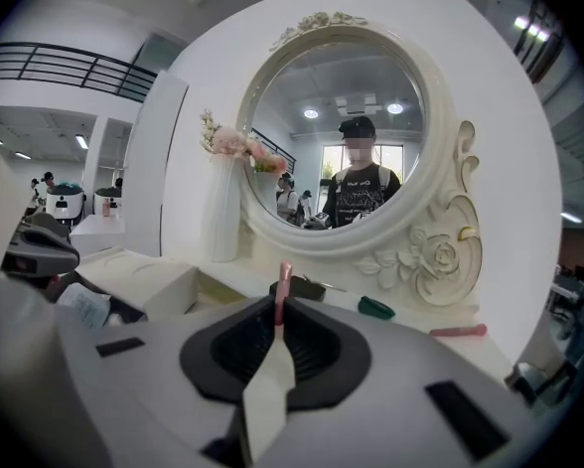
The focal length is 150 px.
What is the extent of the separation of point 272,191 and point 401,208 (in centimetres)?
33.0

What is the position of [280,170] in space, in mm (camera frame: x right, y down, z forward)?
(-31, -177, 396)

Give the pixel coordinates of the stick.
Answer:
(282, 295)

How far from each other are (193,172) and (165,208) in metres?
0.448

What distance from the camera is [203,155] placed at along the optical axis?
501mm

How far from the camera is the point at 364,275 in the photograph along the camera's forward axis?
0.804ft

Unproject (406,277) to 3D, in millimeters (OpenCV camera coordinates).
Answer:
(185, 72, 208)

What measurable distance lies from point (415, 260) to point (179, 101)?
1449mm

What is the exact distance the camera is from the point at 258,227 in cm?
33.2

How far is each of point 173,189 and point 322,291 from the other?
3.048 feet

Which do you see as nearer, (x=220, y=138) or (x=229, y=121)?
(x=220, y=138)

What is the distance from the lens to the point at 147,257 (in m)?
0.261

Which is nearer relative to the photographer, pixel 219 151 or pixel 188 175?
pixel 219 151

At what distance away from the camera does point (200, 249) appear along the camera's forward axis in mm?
311

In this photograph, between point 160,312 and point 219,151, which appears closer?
point 160,312

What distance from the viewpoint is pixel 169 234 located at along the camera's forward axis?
0.751 m

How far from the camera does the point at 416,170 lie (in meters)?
0.186

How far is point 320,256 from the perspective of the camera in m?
0.272
